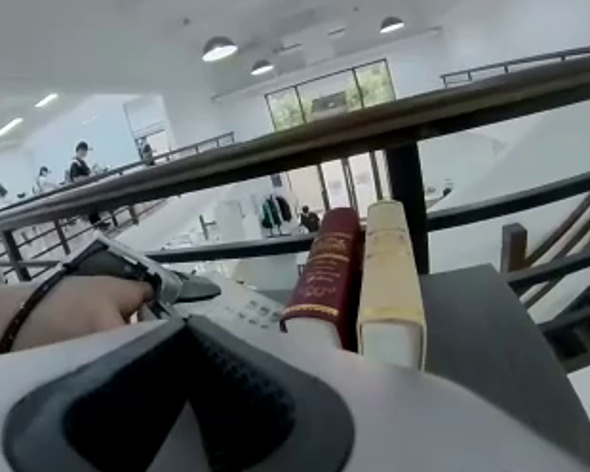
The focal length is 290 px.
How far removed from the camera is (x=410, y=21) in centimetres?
551.7

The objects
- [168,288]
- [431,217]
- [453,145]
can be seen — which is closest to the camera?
[168,288]

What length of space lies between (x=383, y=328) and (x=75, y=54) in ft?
14.183

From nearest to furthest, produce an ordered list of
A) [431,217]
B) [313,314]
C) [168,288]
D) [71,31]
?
[313,314], [168,288], [431,217], [71,31]

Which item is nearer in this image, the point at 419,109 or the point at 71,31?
the point at 419,109

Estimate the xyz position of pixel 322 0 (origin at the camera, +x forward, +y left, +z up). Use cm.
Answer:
(488.2, -91.9, 463.7)

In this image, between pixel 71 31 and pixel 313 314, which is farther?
pixel 71 31

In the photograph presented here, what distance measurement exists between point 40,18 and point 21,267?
10.870 ft

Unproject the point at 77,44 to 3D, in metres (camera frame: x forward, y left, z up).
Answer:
(2.447, 2.700, 2.491)

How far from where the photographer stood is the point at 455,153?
6.675m

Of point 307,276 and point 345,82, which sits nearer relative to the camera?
point 307,276

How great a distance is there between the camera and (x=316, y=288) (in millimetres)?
261

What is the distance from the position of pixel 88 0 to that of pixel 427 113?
448.1 cm

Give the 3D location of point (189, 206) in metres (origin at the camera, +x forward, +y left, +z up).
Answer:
(5.015, 1.901, 0.509)

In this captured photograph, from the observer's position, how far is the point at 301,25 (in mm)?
5332

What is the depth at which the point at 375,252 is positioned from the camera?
0.295m

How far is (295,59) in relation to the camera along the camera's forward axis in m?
6.117

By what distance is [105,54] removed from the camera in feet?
9.755

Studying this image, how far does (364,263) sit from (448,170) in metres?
7.609

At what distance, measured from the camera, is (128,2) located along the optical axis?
9.194 feet

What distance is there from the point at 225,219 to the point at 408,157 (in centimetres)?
776.4

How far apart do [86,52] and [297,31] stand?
453.6 cm

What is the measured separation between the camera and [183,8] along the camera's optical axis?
3.570 meters
